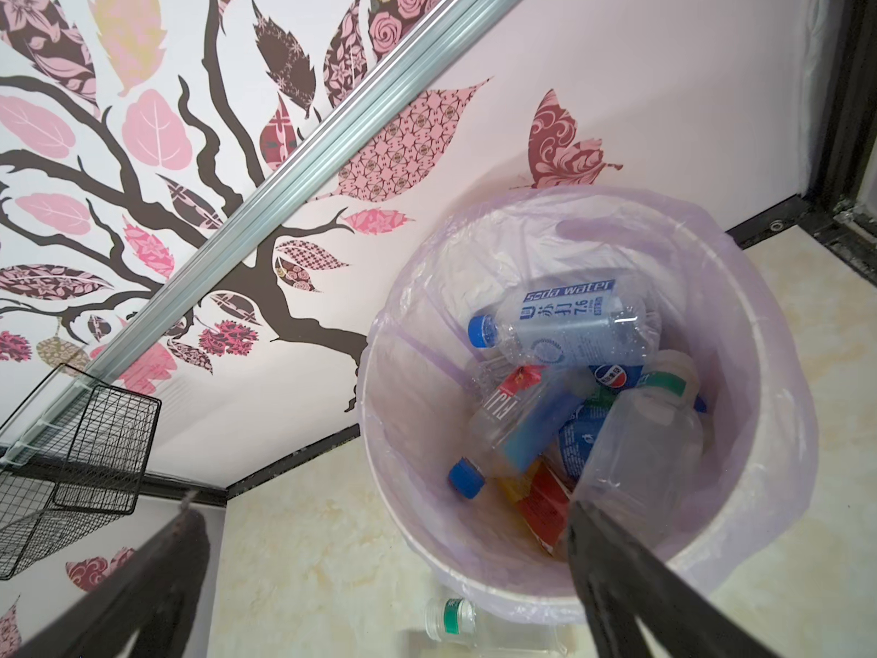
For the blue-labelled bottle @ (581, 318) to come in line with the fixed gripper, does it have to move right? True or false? false
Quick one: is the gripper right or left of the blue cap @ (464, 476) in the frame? left
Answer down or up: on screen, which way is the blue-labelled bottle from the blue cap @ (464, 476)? up
